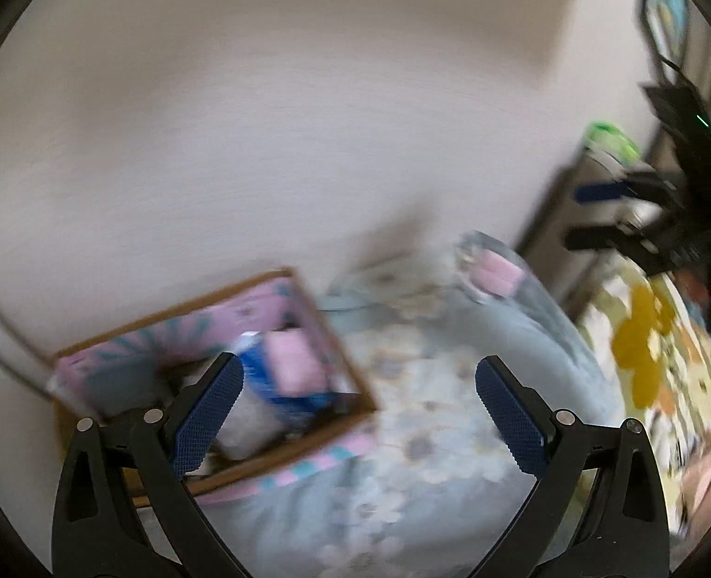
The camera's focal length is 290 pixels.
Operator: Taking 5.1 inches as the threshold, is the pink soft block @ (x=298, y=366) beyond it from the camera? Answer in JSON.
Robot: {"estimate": true}
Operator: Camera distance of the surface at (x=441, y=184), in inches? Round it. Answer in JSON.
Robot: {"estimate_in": 13}
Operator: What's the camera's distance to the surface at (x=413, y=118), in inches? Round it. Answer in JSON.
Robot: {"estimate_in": 10}
